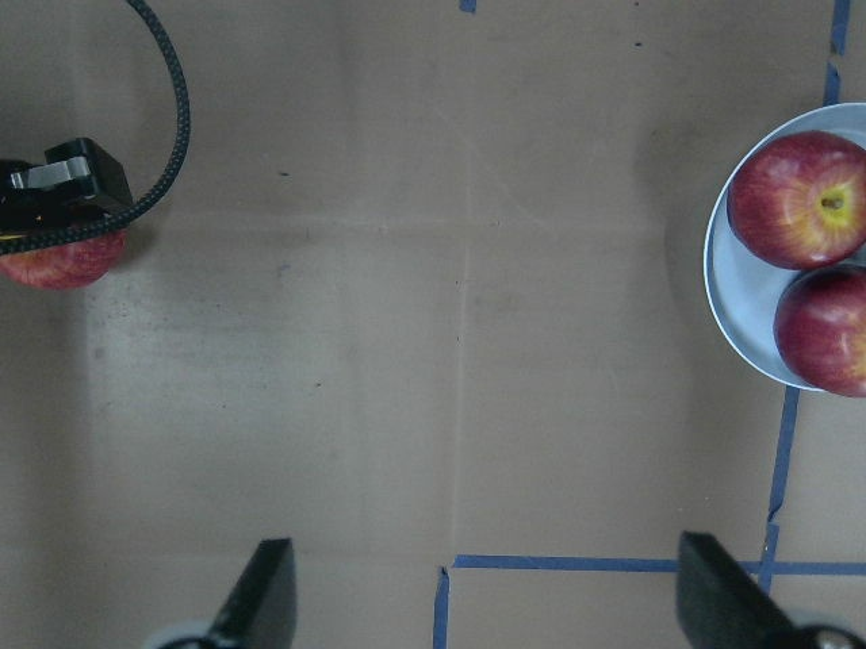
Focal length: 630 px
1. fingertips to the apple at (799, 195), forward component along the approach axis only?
About 19.8 centimeters.
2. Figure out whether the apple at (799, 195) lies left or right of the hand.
Right.
